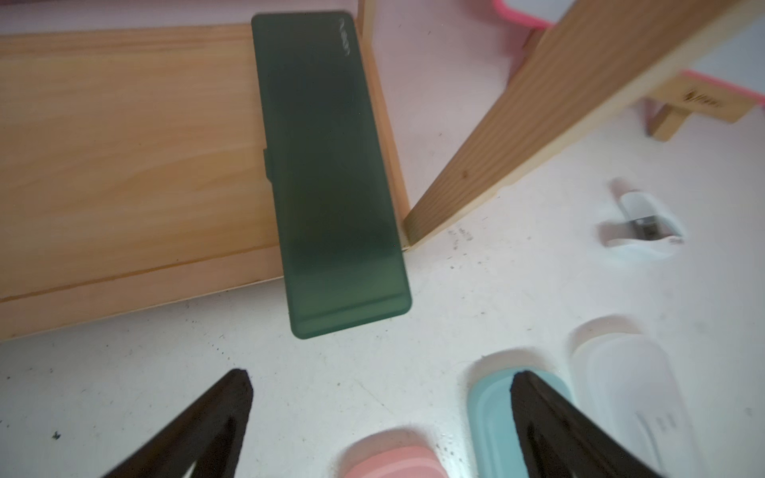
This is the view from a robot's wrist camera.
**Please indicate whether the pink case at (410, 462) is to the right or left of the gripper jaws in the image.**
Right

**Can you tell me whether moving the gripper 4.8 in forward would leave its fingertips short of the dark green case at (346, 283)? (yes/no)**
No

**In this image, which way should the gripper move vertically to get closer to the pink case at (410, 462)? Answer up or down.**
Down

